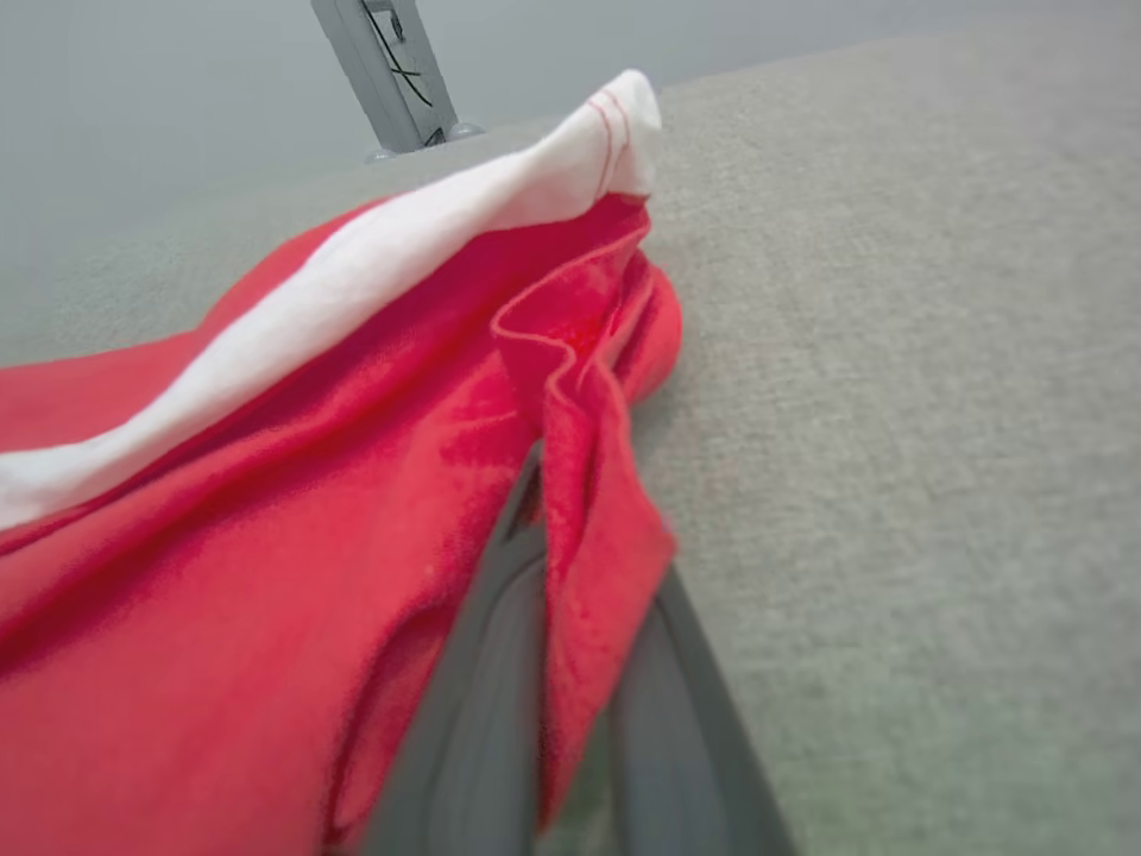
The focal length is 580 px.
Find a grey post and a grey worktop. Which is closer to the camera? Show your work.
Grey post: pixel (384, 60), depth ≈ 49.9 cm
Grey worktop: pixel (1014, 416), depth ≈ 10.8 cm
Depths: 10.8 < 49.9
Closer to the camera: grey worktop
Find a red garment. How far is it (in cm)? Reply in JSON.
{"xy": [183, 572], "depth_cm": 11.1}
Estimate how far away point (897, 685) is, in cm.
8.5
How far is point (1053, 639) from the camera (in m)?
0.09
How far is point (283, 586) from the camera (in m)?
0.11
